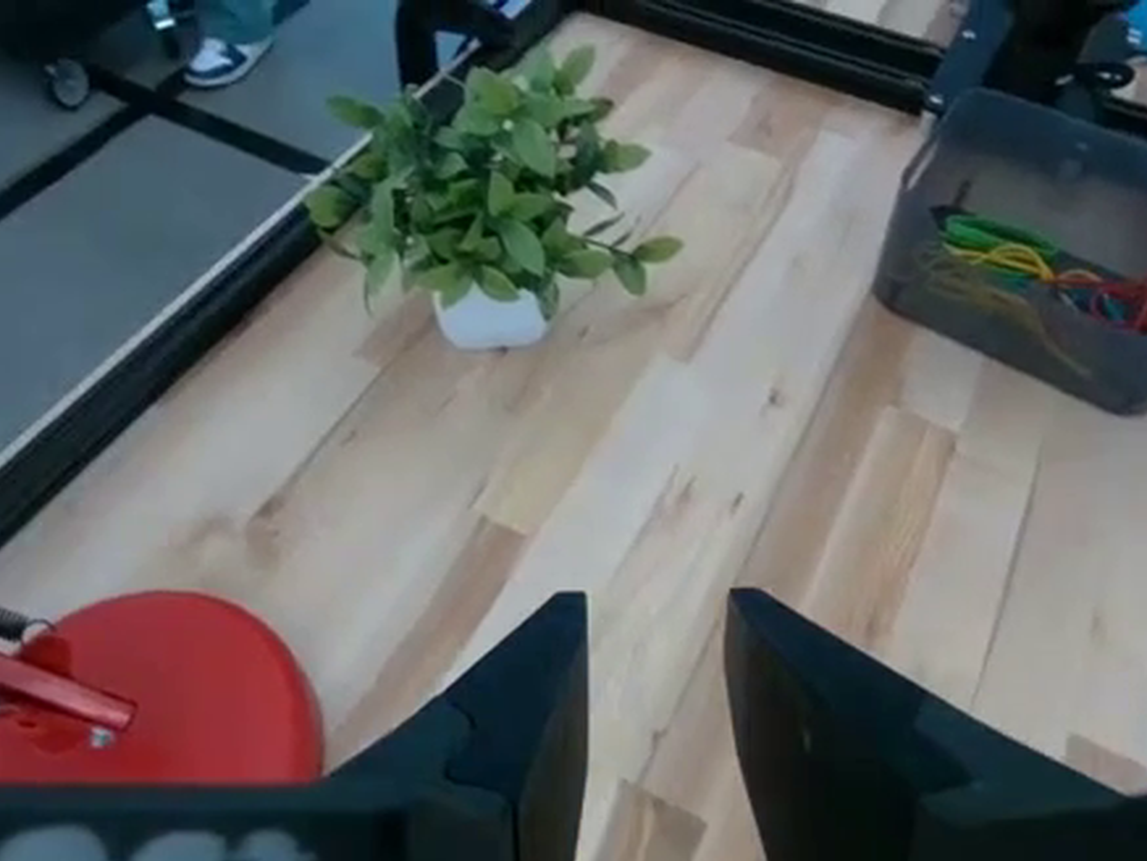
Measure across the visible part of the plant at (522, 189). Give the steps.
Physical size ≈ 16.5 cm
Edges: (325, 233), (641, 163)
Size in the image = sqrt((641 - 325)^2 + (233 - 163)^2) = 324 px
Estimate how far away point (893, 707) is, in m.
0.073
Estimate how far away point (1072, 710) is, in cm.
39.3
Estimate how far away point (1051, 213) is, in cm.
57.3
